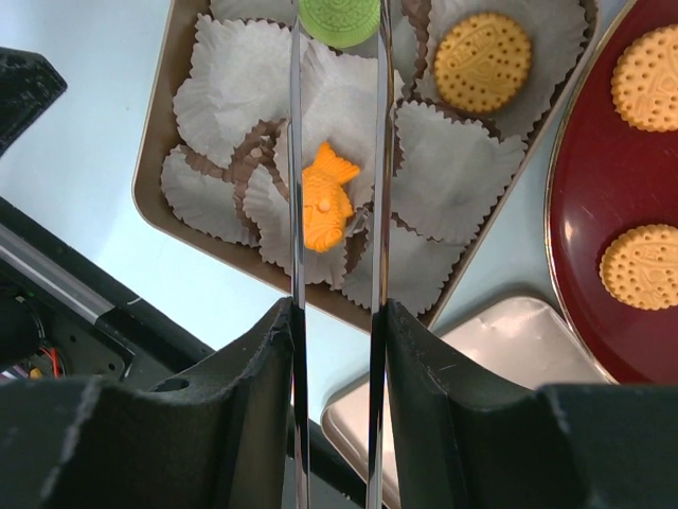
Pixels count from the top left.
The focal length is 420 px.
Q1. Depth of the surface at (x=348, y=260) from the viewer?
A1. 0.243 metres

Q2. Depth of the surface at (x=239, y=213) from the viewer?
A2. 0.256 metres

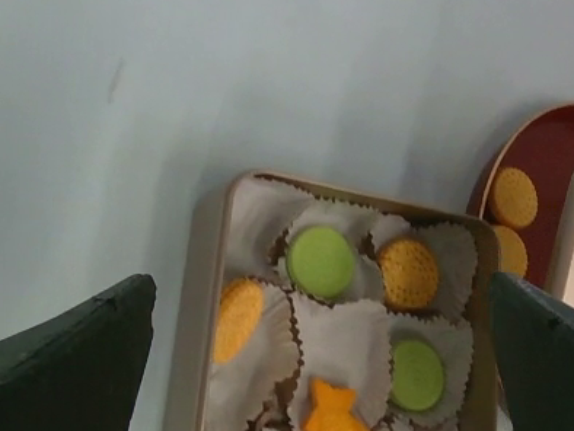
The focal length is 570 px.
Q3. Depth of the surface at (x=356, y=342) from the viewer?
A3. 0.342 metres

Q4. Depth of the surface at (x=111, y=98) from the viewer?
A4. 0.318 metres

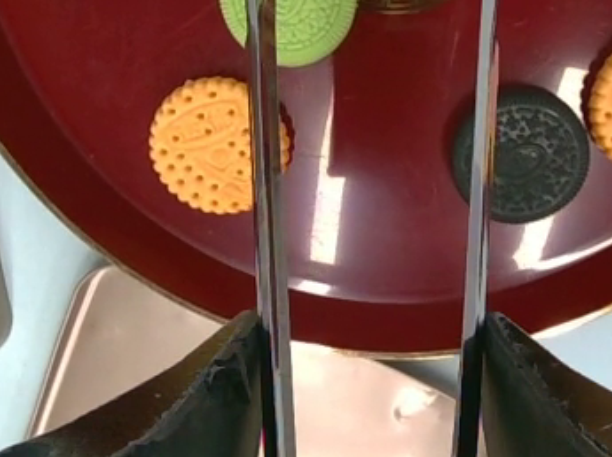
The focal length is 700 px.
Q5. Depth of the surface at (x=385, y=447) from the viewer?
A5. 0.286 metres

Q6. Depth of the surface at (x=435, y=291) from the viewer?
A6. 0.255 metres

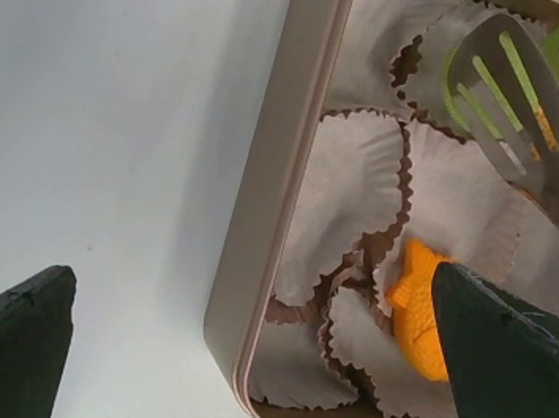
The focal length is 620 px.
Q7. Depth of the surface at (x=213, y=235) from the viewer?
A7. 0.263 metres

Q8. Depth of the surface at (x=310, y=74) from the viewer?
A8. 0.215 metres

